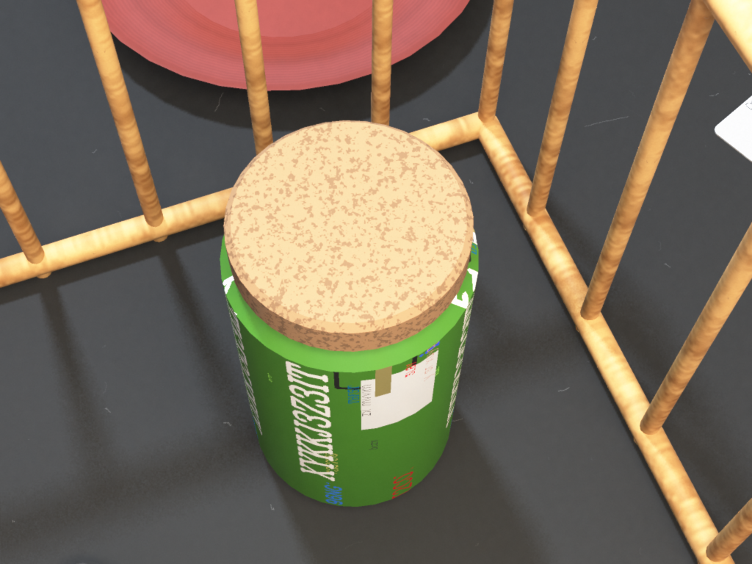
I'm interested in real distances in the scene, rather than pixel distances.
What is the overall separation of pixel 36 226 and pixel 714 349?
280 mm

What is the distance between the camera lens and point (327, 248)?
30.9 cm

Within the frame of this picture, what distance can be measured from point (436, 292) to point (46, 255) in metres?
0.213

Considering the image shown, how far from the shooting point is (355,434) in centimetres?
35.4

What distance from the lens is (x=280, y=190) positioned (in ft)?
1.043

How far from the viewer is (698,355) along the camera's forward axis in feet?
1.193

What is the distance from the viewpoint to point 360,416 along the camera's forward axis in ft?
1.119

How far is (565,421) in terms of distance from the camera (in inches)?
17.30

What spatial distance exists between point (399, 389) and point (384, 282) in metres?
0.041

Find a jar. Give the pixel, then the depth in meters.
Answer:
(350, 305), 0.301 meters

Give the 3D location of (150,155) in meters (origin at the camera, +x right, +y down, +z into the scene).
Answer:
(-0.097, -0.055, 0.497)

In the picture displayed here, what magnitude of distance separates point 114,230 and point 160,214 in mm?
20

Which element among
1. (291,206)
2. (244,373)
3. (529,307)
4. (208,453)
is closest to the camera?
(291,206)

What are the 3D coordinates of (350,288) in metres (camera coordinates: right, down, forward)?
(-0.007, 0.002, 0.303)

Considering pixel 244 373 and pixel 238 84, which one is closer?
pixel 244 373

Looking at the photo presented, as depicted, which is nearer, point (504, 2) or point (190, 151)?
point (504, 2)

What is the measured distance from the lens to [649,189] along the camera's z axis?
490 millimetres

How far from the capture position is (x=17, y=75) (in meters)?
0.517
